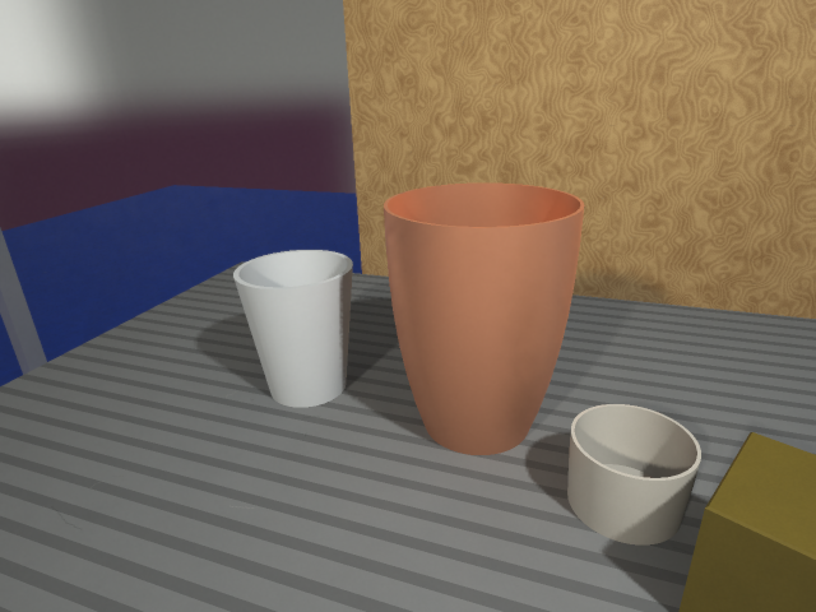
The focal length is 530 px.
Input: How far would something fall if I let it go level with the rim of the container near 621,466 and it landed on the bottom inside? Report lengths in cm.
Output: 3.2 centimetres
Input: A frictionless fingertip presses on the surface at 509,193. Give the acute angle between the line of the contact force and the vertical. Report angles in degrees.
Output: 90 degrees
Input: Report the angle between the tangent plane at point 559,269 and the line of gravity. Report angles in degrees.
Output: 2 degrees
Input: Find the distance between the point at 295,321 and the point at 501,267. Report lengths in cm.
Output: 12.2 centimetres
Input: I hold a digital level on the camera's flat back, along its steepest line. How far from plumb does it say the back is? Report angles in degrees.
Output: 24 degrees
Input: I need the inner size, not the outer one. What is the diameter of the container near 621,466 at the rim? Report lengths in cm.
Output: 4.7 centimetres
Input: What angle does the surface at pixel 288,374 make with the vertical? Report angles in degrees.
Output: 7 degrees
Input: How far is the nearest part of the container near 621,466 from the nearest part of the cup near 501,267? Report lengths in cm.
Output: 2.1 centimetres
